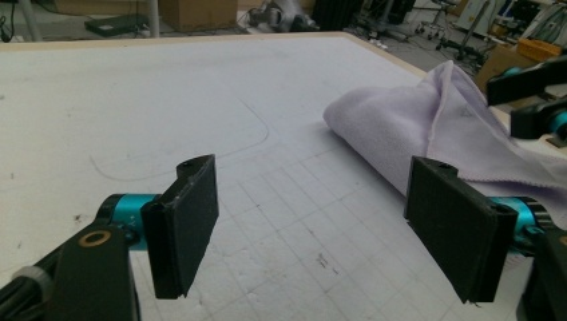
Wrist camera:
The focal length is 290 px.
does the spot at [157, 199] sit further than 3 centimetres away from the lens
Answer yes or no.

Yes.

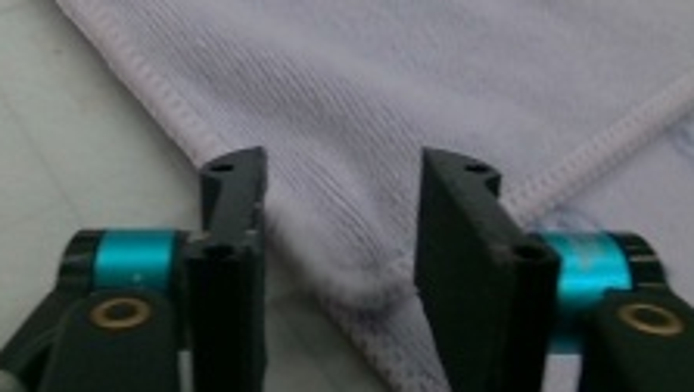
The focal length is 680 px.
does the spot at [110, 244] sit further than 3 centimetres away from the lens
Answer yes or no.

Yes.

